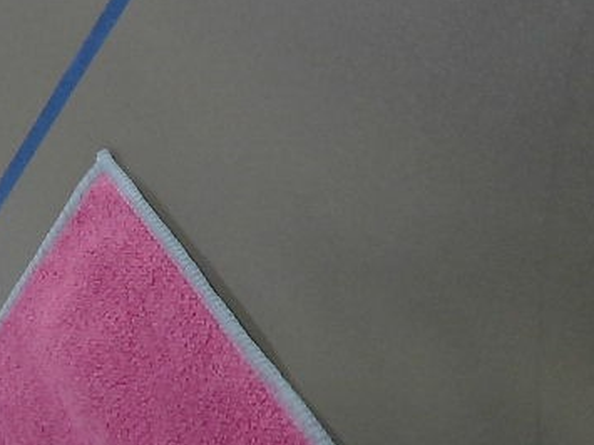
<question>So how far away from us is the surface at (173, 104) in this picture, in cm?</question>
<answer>~28.8cm</answer>
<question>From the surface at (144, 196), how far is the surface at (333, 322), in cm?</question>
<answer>~9.6cm</answer>
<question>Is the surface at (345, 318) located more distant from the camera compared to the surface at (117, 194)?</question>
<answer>no</answer>
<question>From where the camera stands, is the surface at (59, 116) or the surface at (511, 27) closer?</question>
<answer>the surface at (511, 27)</answer>
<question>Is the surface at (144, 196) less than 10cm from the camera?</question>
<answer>no</answer>
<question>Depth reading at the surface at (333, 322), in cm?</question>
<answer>~24.0cm</answer>
